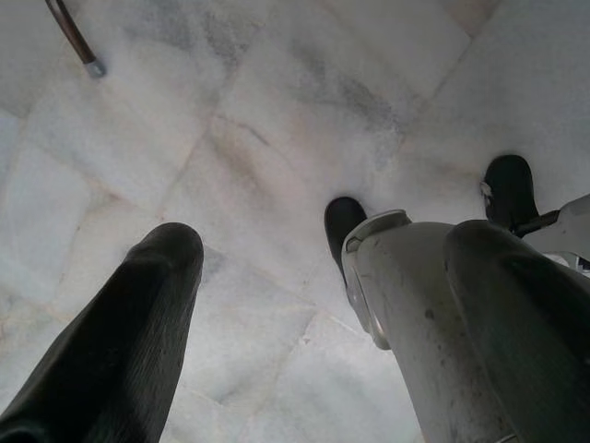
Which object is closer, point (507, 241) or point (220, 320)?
point (507, 241)

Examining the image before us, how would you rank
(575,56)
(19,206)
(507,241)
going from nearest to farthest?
(507,241) → (575,56) → (19,206)

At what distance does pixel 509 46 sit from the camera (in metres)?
0.551

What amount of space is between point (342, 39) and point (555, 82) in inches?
12.64

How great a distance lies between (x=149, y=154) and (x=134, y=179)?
48 mm

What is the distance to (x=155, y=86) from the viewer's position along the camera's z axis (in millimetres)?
577

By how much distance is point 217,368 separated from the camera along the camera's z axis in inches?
24.82

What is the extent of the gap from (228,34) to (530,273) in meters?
0.592

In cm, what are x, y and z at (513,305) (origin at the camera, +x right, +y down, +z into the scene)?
(4.1, 1.6, 7.1)

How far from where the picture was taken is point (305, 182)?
0.587 metres

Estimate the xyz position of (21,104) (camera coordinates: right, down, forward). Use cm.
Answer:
(-43.8, -18.2, 59.0)

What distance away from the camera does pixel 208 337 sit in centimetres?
62.5

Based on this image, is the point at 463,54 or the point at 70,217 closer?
the point at 463,54

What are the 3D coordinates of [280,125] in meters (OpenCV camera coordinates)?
(-0.028, -0.144, 0.577)

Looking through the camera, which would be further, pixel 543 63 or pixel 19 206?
pixel 19 206

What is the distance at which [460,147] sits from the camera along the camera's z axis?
57.1 centimetres

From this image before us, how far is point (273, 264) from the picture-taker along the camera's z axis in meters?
0.605

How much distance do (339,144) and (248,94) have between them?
15.9cm

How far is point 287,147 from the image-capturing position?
0.581 m

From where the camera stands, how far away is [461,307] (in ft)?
0.313

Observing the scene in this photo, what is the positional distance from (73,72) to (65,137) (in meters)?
0.100

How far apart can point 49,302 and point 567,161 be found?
2.833ft

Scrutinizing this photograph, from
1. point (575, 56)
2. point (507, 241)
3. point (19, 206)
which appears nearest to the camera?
point (507, 241)
